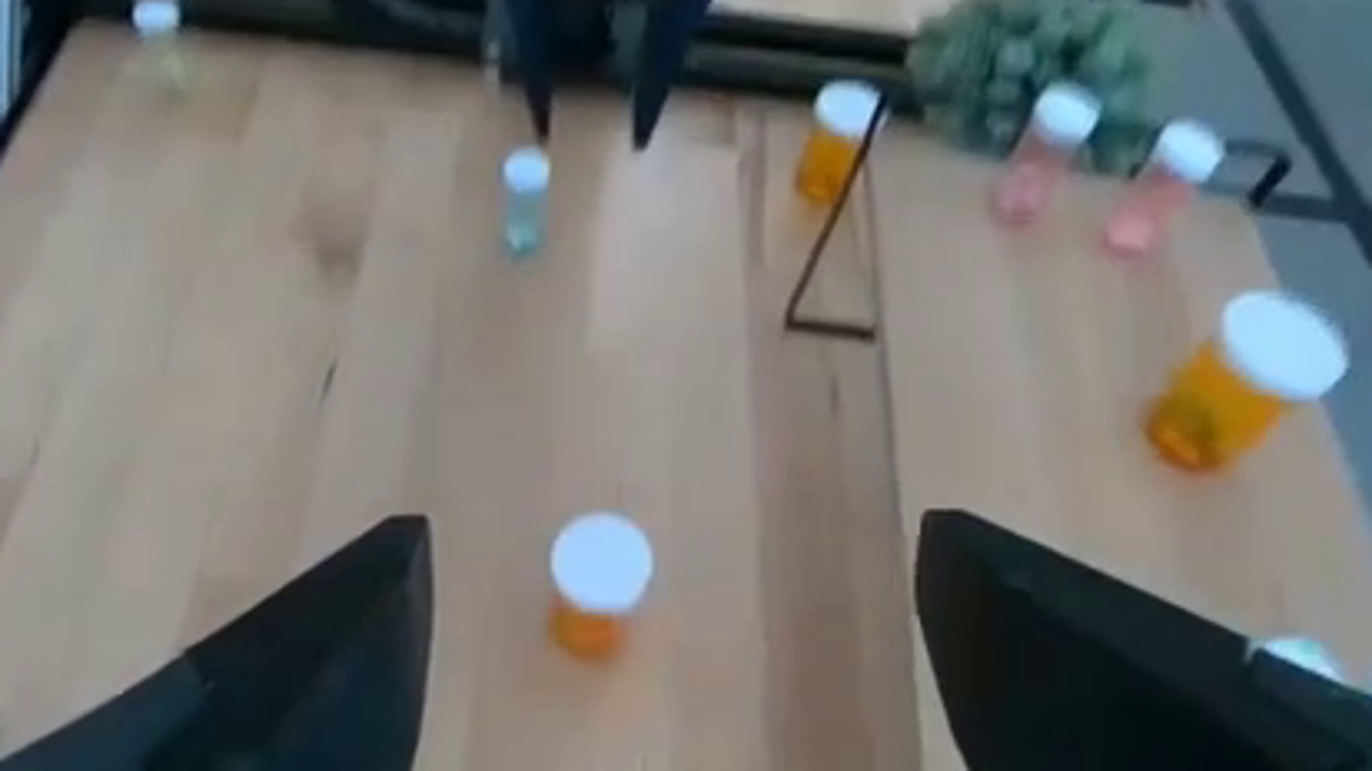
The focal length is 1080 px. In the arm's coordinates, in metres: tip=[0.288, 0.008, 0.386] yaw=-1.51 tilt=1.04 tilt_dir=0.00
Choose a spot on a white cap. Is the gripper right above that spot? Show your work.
White cap: at (1280, 340)
Where the gripper would land: below the image
Offset right in the image ≈ 0.275 m
Offset up in the image ≈ 0.213 m
Image right, in the arm's axes = (cos(yaw), sin(yaw)) = (cos(-1.51), sin(-1.51)) = (0.061, -0.998)
Image up, in the arm's axes = (-sin(yaw), cos(yaw)) = (0.998, 0.061)
Move = offset right * image right + offset up * image up = 0.275 * (0.061, -0.998) + 0.213 * (0.998, 0.061) = (0.229, -0.261) m
Goal = tip + move = (0.288, 0.008) + (0.229, -0.261) = (0.517, -0.253) m
Length of the move = sqrt(0.229^2 + (-0.261)^2) = 0.347 m
Lined up (within 0.02 m)? 0.347 >= 0.02, so no
